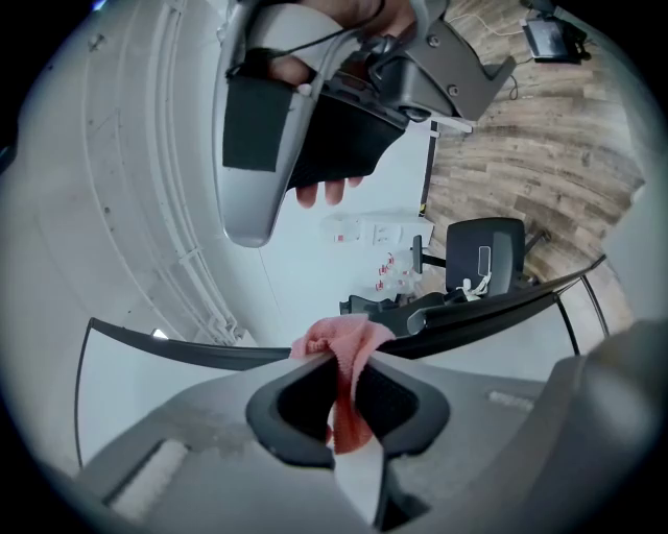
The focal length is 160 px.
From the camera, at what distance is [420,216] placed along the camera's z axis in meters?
1.830

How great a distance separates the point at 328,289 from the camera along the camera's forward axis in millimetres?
2391

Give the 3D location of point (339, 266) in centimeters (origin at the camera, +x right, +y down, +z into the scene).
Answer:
(3.4, -6.8, 216.2)

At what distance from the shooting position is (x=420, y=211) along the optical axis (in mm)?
1798

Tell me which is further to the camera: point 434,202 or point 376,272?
point 376,272

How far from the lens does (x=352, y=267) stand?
7.153ft

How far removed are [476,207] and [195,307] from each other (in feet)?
11.935

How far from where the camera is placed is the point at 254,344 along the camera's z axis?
2.810 m

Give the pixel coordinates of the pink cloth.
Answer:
(346, 359)

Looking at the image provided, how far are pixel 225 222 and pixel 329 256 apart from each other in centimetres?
200.2

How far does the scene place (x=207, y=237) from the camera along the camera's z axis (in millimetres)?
1773

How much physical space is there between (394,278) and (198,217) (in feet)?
9.153

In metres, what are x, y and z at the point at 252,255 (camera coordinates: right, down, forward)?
(-1.165, -0.226, 1.997)

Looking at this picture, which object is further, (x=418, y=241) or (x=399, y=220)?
(x=399, y=220)

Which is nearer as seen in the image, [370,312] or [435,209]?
[435,209]

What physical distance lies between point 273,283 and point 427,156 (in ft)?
8.645

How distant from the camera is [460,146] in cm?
99.3

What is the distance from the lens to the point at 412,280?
7.041 feet
